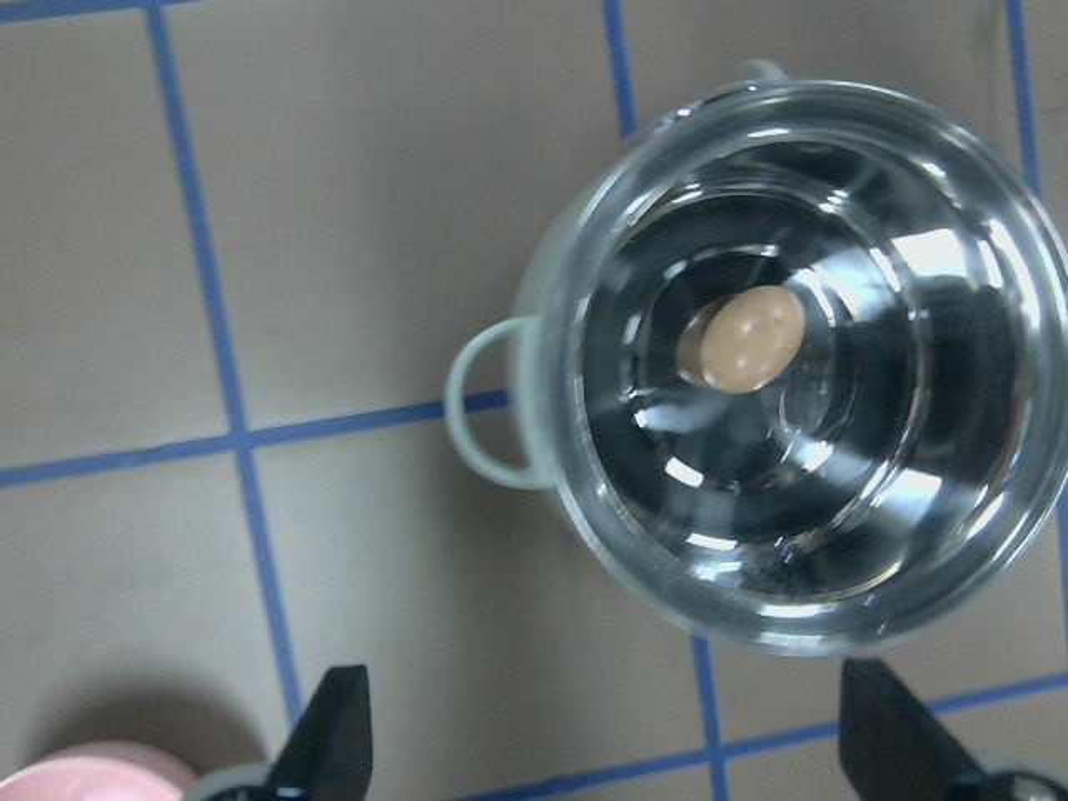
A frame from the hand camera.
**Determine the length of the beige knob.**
2.5 inches.

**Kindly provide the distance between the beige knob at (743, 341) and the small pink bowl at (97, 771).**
Around 15.7 inches.

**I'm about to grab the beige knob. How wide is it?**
It's about 1.8 inches across.

